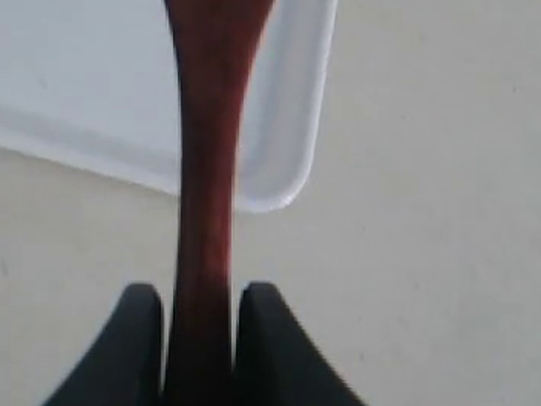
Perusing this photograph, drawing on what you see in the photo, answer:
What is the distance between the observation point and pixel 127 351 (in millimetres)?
95

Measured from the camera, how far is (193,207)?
0.10 m

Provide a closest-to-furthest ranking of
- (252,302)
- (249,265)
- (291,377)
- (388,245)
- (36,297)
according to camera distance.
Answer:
(291,377)
(252,302)
(36,297)
(249,265)
(388,245)

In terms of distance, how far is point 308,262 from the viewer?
36.5 centimetres

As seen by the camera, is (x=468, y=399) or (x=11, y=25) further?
(x=468, y=399)

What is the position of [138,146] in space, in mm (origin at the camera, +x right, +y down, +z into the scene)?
(-59, -25, 334)

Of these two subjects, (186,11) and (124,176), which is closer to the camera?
(186,11)

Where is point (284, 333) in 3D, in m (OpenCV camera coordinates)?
(0.002, 0.017, 0.103)

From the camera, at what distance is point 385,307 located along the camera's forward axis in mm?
378

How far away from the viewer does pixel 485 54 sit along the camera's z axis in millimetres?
423

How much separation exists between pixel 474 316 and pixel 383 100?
11.7 cm

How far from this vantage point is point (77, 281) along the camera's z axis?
0.32m

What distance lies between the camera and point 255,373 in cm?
9.9

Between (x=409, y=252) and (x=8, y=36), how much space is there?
21.9 cm

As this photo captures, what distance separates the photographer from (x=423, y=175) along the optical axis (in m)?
0.40

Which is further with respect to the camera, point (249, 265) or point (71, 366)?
point (249, 265)

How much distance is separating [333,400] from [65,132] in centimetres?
25.6

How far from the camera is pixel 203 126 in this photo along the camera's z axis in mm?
100

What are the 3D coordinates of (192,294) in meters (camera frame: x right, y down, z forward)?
(-0.010, 0.012, 0.101)

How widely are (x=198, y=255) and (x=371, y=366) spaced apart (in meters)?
0.28

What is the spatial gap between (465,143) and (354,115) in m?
0.07

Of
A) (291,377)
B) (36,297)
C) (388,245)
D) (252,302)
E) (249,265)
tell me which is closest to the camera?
(291,377)

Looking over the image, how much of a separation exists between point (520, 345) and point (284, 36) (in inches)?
7.78
